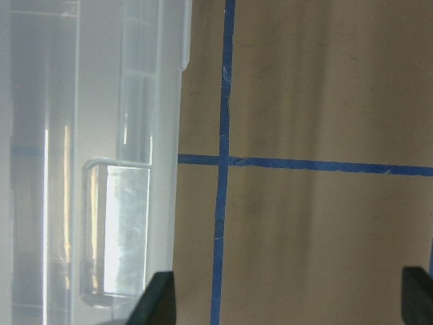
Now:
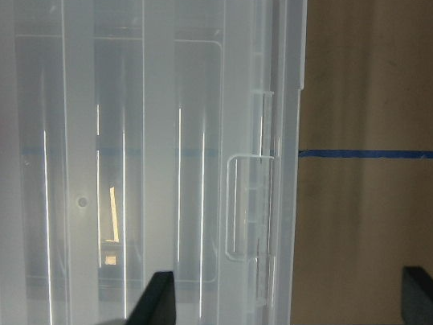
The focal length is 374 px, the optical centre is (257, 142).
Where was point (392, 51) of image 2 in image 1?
[353, 42]
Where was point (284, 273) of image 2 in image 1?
hidden
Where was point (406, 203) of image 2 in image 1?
[366, 226]
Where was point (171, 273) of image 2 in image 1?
on the gripper
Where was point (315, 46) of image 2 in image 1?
[260, 32]
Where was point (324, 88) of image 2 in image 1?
[271, 83]
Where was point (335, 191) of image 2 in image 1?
[280, 208]
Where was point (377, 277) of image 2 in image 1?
[328, 314]
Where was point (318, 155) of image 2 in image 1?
[261, 165]
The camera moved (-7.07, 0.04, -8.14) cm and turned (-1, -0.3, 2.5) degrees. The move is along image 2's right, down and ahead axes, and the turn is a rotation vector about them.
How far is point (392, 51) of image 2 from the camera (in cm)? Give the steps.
Same point in image 1: (353, 42)
Lens distortion: small
Corrected for the turn = (353, 42) rotated by (1, 0.3, -2.5) degrees = (351, 31)
Disparity in x = 351 - 392 = -41 px
Pixels from centre = 351 - 257 = 94 px
Depth = (focal length * move right - pixels from centre * move ahead) / disparity = (374 * (-7.07) - 94 * (-8.14)) / (-41) = (-2644.18 - (-765.16)) / (-41) = -1879.02 / (-41) = 45.8 cm
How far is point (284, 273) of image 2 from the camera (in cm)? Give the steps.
Same point in image 1: hidden, so can't triangulate
Estimated depth ~ 32.1 cm
